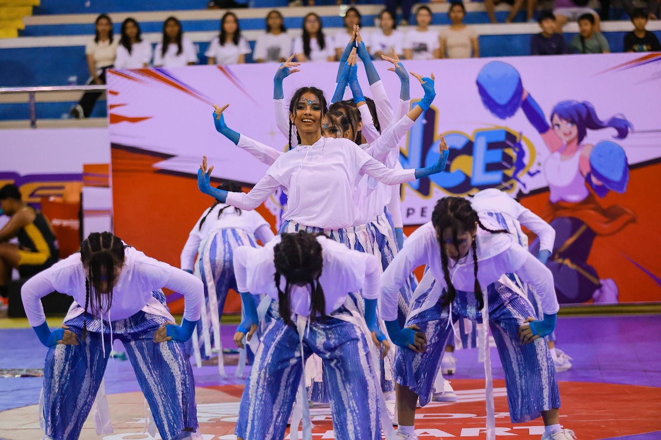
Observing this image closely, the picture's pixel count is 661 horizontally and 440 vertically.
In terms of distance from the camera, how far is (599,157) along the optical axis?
14000mm

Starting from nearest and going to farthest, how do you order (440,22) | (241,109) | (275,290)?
1. (275,290)
2. (241,109)
3. (440,22)

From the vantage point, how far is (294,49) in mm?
16156

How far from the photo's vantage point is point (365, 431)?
5371 millimetres

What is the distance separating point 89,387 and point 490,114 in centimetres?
813

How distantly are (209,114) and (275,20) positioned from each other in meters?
2.62

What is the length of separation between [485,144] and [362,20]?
4.36m

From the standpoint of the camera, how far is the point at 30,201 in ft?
52.4

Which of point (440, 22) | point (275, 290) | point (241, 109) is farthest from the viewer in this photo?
point (440, 22)

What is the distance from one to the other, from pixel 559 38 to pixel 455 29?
1172 millimetres

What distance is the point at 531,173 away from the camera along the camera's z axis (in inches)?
552

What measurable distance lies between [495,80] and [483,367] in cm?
408

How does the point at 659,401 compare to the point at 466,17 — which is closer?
the point at 659,401

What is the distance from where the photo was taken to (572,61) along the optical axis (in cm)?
1387

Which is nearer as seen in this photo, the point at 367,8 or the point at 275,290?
the point at 275,290

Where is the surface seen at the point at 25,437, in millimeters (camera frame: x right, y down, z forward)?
(-1548, 1106, 7535)

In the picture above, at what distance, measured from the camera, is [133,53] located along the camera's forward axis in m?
16.1

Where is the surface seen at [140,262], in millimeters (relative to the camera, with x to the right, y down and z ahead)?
(-824, 186, 6445)

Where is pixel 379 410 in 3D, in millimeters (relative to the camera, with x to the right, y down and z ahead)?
(182, 715, 5555)

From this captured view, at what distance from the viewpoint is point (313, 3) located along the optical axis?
18.3 m

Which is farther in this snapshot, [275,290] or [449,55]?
[449,55]

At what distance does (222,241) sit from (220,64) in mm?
5853

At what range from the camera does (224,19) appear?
53.2 ft
